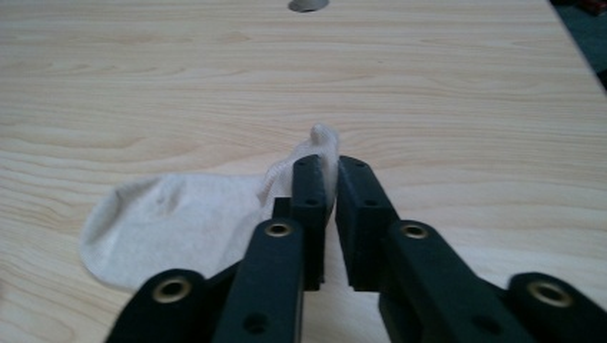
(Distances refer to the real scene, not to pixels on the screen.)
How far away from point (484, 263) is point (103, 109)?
0.305 metres

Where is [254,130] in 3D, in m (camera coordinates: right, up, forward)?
(-0.036, 0.030, 0.231)

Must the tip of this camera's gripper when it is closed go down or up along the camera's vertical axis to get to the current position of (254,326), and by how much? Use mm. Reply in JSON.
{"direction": "down", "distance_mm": 18}

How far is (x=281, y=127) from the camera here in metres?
0.229

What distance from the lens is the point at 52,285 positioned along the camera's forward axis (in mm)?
166

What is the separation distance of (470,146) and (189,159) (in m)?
0.188

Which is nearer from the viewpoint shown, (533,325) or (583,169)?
(533,325)

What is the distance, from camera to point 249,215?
17.5cm

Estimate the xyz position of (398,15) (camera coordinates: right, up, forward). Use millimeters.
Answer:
(102, 167, 330)

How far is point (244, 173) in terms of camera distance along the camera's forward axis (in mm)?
203

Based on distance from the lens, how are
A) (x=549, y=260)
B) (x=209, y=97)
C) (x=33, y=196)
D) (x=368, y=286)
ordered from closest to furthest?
(x=368, y=286)
(x=549, y=260)
(x=33, y=196)
(x=209, y=97)

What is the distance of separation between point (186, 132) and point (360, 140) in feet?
0.427

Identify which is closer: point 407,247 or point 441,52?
point 407,247

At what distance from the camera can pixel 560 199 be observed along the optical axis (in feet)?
0.555

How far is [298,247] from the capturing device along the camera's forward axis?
6.5 centimetres

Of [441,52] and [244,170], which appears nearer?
[244,170]

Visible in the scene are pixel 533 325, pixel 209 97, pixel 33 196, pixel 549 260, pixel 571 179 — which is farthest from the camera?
pixel 209 97

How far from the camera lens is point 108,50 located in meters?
0.345

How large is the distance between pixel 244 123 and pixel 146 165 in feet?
0.246

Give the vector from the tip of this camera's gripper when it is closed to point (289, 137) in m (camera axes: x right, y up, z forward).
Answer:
(-0.018, 0.030, 0.109)

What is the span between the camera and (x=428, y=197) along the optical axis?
0.586 feet

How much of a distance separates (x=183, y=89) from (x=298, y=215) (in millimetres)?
243

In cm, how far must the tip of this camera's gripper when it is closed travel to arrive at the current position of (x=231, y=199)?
8.7

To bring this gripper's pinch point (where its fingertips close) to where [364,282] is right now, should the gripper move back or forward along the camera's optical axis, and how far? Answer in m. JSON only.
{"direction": "back", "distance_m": 0.034}

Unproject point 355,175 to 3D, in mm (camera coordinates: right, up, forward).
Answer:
(15, -1, 90)

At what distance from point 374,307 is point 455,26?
28.6 cm

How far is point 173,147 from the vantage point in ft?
0.745
